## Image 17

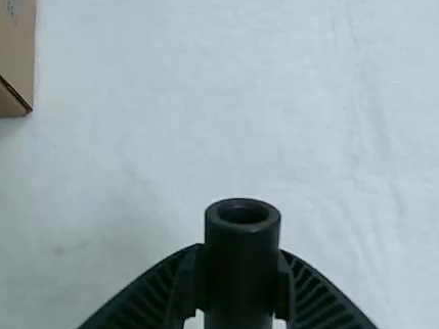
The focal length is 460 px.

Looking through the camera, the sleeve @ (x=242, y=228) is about 11.8cm away.
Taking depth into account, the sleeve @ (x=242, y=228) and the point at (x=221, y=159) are 9.4cm apart.
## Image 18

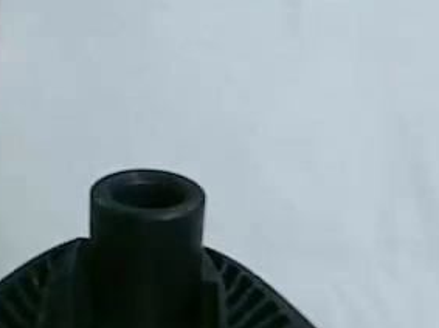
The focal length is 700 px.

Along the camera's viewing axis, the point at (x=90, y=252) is 12.7cm out.
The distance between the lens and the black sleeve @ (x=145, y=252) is 12.0cm.
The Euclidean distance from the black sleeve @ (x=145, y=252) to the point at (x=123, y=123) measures 14.3cm.
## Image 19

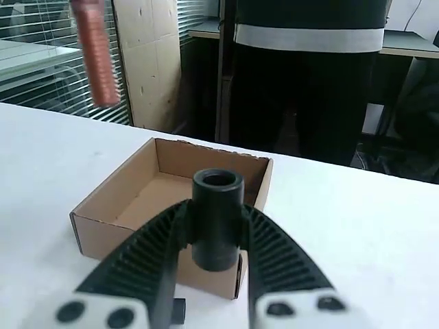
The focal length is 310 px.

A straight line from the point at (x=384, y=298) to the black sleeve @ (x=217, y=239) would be 21.0cm long.
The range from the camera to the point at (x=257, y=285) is 8.5cm.
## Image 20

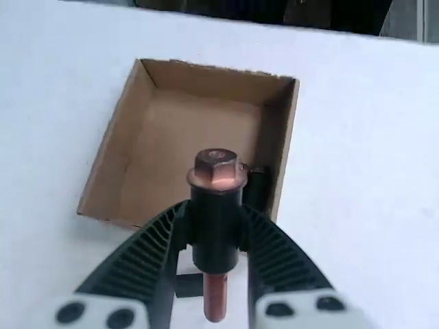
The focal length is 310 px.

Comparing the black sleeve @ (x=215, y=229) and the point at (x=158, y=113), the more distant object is the point at (x=158, y=113).
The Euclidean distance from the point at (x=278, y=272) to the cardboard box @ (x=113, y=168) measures 22.5cm.
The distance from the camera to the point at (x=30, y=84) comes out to 36.3cm.
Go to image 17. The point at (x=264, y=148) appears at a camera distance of 21.1cm.
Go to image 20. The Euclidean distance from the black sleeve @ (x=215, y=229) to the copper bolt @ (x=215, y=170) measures 2.6cm.
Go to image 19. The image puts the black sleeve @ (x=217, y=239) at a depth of 12.7cm.
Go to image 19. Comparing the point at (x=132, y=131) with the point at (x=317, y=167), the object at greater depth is the point at (x=132, y=131).
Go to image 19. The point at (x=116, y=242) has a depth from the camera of 27.5cm.
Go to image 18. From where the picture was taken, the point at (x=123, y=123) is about 25.8cm away.
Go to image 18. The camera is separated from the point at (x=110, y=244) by 12.1cm.
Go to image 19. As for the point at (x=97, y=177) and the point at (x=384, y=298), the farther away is the point at (x=97, y=177).
